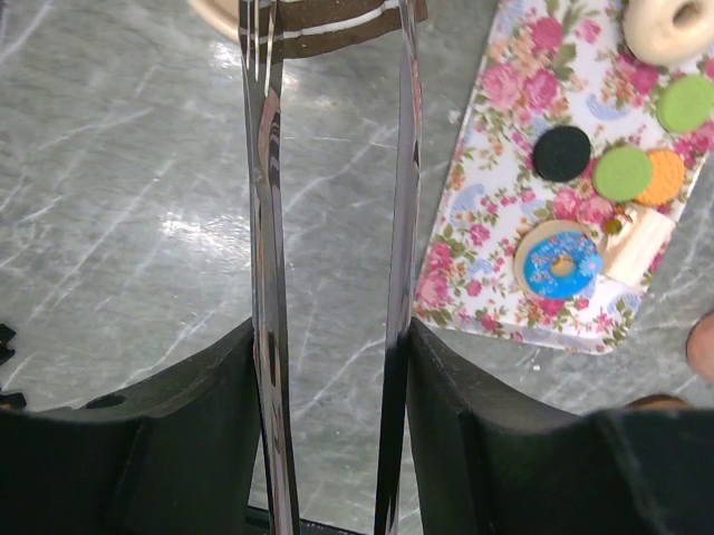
[request] In which lateral direction, left or right, does the floral tray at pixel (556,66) sit relative to the gripper?
1. right
2. left
[reply] 1.
[request] L/R offset to the orange biscuit from the tips?
1. right by 26.7 cm
2. left by 26.7 cm
[reply] 1.
[request] How far ahead of your fingertips is the blue-iced doughnut, counting only the way the gripper faces?
1. 125.7 cm
2. 63.6 cm
3. 16.3 cm
4. 32.2 cm
[reply] 3.
[request] Is the blue-iced doughnut located on the left relative to the gripper in this image?
1. Yes
2. No
[reply] 2.
[request] How far does the TCP still need to travel forward to reach the level of the floral tray?
1. 13.0 cm
2. 26.4 cm
[reply] 2.
[request] How far does the arm still need to advance before the fingertips are even with the orange biscuit?
1. 8.7 cm
2. 22.2 cm
3. 13.9 cm
[reply] 2.
